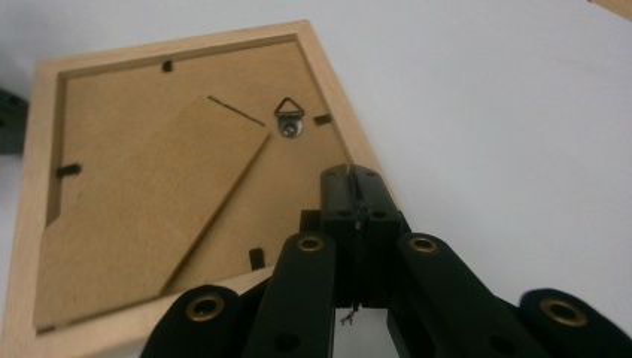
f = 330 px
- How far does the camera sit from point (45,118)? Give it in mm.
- 152mm.
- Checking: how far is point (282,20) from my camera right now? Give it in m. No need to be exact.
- 0.21m.
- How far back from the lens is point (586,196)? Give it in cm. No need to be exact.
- 15cm.
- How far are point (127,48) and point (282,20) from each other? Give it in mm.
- 92mm.
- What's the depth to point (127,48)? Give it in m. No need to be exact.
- 0.18m.
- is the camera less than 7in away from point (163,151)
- Yes.
